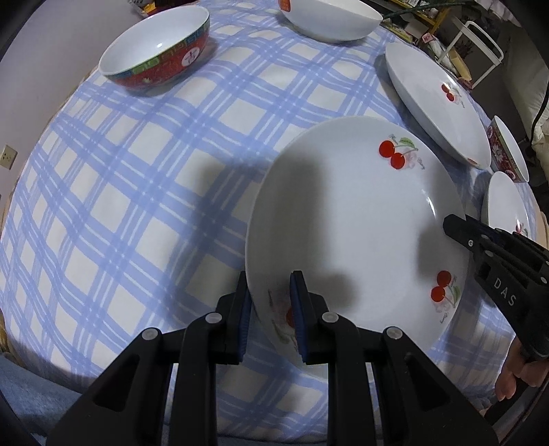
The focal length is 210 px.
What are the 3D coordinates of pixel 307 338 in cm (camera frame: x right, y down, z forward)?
(1.3, 4.2, 6.9)

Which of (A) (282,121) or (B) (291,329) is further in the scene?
(A) (282,121)

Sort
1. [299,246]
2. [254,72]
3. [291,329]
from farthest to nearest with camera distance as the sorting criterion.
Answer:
[254,72]
[299,246]
[291,329]

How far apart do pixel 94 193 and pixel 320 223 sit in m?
0.178

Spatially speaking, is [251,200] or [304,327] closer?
[304,327]

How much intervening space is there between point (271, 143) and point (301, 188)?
0.142 feet

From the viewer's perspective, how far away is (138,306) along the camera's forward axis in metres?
0.118

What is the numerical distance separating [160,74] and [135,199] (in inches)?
4.06

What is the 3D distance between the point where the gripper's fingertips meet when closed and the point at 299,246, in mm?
27

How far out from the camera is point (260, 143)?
5.78 inches

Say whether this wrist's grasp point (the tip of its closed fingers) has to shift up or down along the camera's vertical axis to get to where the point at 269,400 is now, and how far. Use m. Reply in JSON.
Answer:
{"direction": "down", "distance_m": 0.096}

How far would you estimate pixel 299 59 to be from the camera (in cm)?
16.4

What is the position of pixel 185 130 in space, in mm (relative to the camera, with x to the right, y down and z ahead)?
(-66, -71, 142)

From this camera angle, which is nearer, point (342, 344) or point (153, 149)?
point (342, 344)

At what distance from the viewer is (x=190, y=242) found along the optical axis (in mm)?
131

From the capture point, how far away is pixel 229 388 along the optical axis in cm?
11.4

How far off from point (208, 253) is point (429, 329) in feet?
0.579

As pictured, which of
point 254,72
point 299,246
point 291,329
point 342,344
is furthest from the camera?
point 254,72

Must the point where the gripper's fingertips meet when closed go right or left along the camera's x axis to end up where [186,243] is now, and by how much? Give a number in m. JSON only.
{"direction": "left", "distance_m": 0.056}

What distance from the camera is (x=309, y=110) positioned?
0.154m

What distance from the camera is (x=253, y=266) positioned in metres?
0.110

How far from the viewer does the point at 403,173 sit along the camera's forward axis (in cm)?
14.8

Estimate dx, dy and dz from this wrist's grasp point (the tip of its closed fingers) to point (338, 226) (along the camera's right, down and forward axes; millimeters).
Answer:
(46, -33, 10)

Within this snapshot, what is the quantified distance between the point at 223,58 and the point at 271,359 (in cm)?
25.7

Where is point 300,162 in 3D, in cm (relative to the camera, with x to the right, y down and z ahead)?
(1.8, -3.8, 12.8)

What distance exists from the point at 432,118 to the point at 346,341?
10.00 inches

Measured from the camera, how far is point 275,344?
100mm
